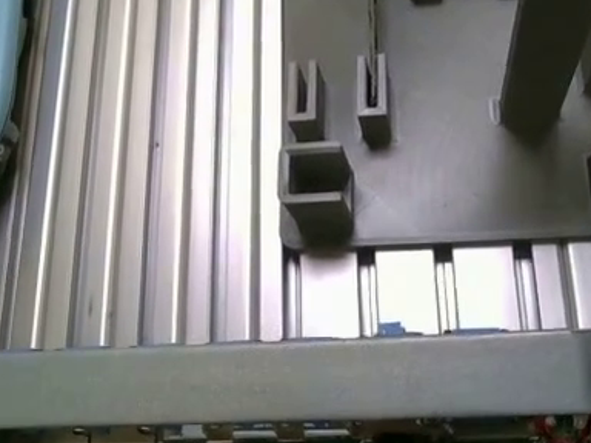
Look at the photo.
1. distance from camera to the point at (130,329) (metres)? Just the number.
0.318
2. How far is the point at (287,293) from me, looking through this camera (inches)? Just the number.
12.2
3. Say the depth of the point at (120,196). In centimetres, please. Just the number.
34.9
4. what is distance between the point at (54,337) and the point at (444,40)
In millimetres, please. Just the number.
261
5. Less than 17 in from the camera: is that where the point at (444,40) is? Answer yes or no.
yes
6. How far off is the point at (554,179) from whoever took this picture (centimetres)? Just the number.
29.4
